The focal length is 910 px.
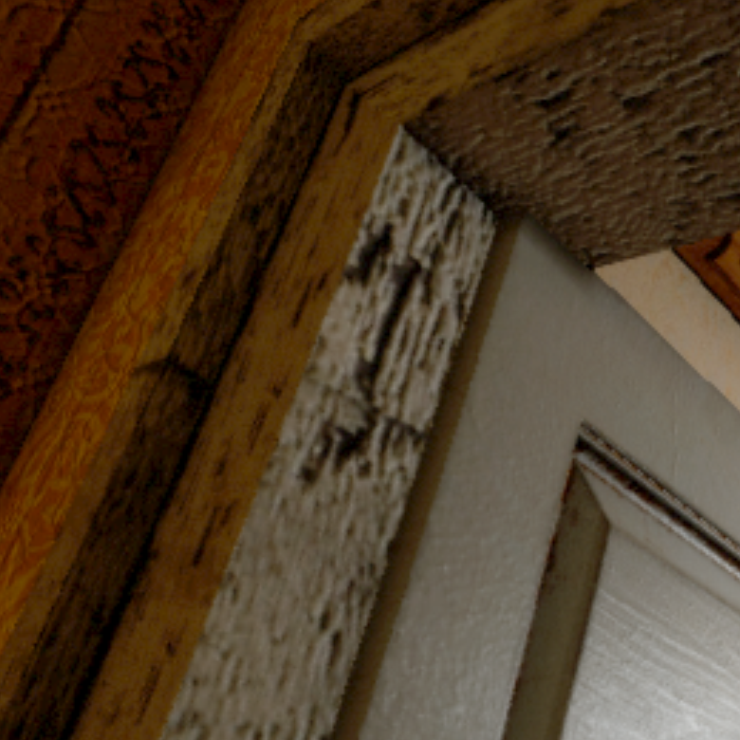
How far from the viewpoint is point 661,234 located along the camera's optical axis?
0.78 m

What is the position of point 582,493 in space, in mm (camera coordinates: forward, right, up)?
(835, 202, -118)

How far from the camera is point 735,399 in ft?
7.23

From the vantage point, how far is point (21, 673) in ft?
2.24

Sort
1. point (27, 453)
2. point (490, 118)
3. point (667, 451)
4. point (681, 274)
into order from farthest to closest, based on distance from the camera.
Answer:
point (681, 274) → point (27, 453) → point (667, 451) → point (490, 118)

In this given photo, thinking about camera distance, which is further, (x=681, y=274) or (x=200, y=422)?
(x=681, y=274)

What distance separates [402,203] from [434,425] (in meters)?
0.18

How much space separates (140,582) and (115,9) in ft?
2.92

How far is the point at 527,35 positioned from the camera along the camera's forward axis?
0.69 meters

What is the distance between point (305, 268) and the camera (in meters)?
0.77

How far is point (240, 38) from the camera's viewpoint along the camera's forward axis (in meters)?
1.35

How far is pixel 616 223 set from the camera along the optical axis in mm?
786

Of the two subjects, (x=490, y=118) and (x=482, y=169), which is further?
(x=482, y=169)

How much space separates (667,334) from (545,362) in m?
1.35

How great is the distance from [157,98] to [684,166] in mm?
852

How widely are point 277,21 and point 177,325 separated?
614 mm

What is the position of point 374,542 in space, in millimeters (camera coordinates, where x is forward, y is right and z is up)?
(702, 6, -135)

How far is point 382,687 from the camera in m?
0.65

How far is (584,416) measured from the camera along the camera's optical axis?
83 centimetres

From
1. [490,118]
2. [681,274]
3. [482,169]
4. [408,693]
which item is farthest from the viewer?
[681,274]

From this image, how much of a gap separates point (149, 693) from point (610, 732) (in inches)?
16.8

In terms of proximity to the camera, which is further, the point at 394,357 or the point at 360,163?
the point at 360,163

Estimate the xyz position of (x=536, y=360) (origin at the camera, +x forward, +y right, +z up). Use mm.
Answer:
(797, 150, 7)
